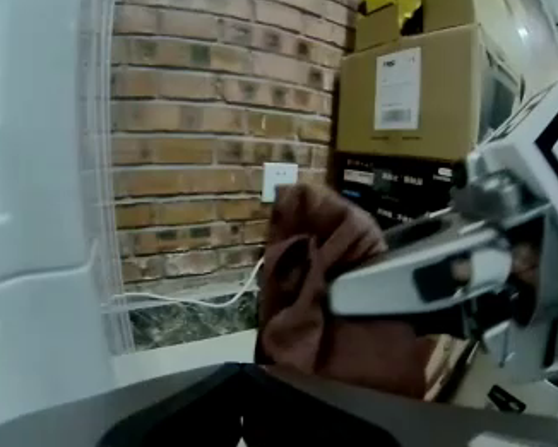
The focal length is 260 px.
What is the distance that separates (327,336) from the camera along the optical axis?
15.6 cm

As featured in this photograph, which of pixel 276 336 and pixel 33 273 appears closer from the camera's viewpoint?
pixel 33 273

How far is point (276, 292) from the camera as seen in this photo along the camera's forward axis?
151mm

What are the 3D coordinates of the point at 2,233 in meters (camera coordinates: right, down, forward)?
(-0.100, 0.003, 0.062)

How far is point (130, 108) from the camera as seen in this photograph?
1.298 feet

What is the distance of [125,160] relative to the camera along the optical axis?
415mm

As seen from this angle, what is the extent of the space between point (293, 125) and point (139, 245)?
0.42m

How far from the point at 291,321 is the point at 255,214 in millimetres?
450

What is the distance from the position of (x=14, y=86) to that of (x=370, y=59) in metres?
0.60

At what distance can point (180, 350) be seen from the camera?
53.5cm

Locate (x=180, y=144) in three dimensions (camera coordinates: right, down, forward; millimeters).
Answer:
(-185, -153, 460)

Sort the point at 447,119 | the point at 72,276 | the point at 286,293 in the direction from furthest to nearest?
the point at 447,119 → the point at 286,293 → the point at 72,276

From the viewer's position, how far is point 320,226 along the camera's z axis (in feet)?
0.48

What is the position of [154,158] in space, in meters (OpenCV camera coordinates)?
(-0.230, -0.125, 0.442)

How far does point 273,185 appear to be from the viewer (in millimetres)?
583

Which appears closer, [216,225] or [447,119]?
[447,119]

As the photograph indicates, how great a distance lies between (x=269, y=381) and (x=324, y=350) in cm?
8.0

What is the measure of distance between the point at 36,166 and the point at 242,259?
1.781 feet

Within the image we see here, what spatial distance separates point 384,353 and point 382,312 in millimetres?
35

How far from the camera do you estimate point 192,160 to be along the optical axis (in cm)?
48.0

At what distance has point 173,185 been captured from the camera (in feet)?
1.55

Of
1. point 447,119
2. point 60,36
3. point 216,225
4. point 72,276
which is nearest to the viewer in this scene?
point 60,36

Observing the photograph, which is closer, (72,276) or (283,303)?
(72,276)
